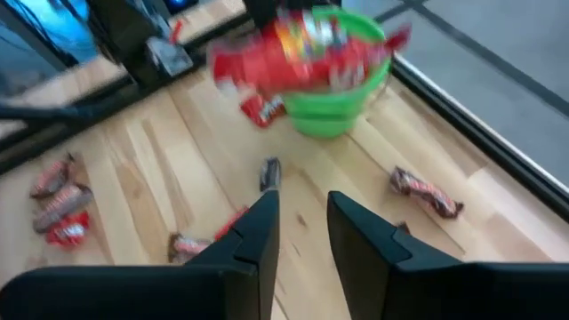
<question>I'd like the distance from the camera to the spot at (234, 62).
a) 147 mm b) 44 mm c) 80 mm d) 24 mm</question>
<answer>c</answer>
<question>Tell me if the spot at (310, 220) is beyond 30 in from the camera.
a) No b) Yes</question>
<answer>a</answer>
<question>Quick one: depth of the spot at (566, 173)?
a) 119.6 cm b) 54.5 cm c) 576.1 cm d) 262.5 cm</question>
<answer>a</answer>
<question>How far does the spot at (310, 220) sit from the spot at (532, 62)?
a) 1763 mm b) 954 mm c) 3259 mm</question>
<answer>a</answer>
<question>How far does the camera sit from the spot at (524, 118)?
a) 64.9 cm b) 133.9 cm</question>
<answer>b</answer>
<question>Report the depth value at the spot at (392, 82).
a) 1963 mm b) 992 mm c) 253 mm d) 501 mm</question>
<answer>d</answer>
